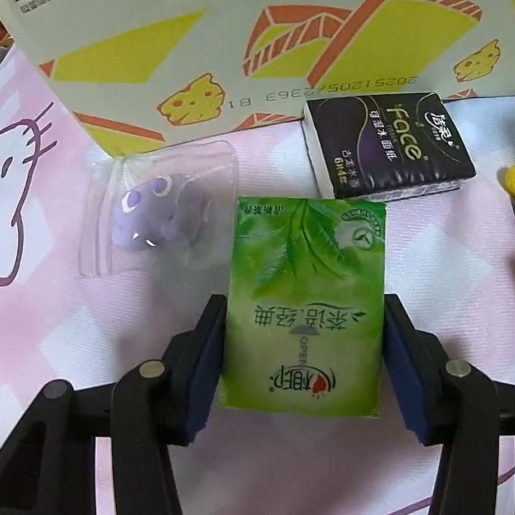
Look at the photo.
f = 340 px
**Question:** Is it accurate to tell a viewer of this photo that the purple plush sits on the left side of the green tissue pack near x=304, y=315?
**Answer:** Yes

**Question:** If a caption for this image read 'the green tissue pack near x=304, y=315 is on the left, the purple plush is on the right', would the caption contain an error?
**Answer:** Yes

**Question:** If you rescaled a life-size picture of the green tissue pack near x=304, y=315 to the real size of the purple plush, would it get bigger?
**Answer:** No

**Question:** To move the black tissue pack near x=385, y=147 away from the middle of the image, do I slide it right or left?
**Answer:** Right

**Question:** If I'm setting the purple plush down, will it need less room than the green tissue pack near x=304, y=315?
**Answer:** Yes

**Question:** If you counted objects on each side of the photo's vertical midline, which side's count, left or right, would leave out the black tissue pack near x=385, y=147?
**Answer:** Left

